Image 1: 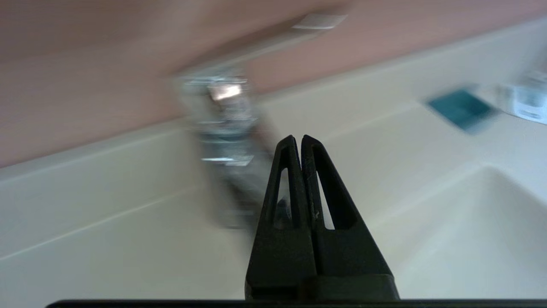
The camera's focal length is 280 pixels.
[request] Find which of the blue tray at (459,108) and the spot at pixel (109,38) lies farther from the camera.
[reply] The blue tray at (459,108).
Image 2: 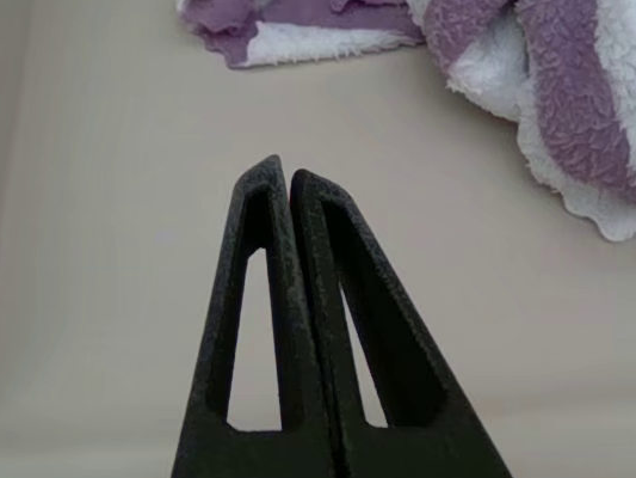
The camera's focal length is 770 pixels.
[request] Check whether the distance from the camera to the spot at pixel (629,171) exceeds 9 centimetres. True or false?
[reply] True.
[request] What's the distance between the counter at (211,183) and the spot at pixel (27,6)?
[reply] 11.7 centimetres.
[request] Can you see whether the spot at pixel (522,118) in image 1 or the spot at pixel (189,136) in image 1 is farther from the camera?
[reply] The spot at pixel (522,118) in image 1.
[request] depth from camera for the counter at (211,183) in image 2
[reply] 24.5 centimetres.
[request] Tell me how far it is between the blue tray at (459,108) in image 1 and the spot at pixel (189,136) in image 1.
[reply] 41.4 centimetres.
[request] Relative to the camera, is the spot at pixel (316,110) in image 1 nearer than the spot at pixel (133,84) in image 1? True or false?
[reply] False.
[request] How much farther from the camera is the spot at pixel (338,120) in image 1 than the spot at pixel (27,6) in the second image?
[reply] 5.3 centimetres.
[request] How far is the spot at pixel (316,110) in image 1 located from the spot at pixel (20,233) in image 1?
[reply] 31.1 centimetres.
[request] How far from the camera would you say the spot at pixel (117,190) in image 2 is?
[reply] 24.2 centimetres.
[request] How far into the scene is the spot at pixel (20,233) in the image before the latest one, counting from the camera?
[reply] 24.7 centimetres.
